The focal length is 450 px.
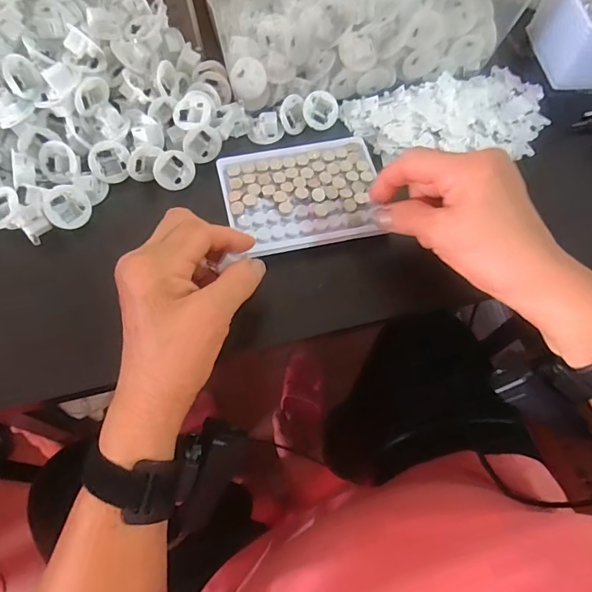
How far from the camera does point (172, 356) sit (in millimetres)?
251

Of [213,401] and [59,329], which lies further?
[213,401]

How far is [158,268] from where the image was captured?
24.8cm

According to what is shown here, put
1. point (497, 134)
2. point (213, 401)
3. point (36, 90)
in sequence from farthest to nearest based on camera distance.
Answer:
point (213, 401) > point (497, 134) > point (36, 90)

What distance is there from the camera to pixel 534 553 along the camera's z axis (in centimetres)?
21.7

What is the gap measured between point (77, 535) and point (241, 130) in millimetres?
331

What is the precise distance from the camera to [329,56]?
0.401m

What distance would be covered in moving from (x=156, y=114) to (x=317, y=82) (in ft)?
0.484

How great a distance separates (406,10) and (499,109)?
0.127 metres

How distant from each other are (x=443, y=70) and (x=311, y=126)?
5.54 inches

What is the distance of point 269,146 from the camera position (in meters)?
0.405

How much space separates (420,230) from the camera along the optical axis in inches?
11.60

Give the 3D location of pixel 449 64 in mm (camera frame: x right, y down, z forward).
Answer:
(145, -220, 422)

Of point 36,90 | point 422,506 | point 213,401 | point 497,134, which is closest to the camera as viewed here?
point 422,506

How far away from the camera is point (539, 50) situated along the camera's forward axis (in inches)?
18.27

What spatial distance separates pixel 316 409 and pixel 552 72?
77.6 cm

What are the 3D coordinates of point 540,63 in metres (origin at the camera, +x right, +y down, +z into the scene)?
(0.255, -0.243, 0.465)

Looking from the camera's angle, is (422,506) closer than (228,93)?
Yes

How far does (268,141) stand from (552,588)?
365 mm

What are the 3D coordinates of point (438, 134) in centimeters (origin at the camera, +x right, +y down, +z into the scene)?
(12.8, -14.5, 39.8)

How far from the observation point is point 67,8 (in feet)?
1.234

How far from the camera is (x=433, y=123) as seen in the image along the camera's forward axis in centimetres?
39.7

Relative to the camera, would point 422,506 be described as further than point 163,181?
No
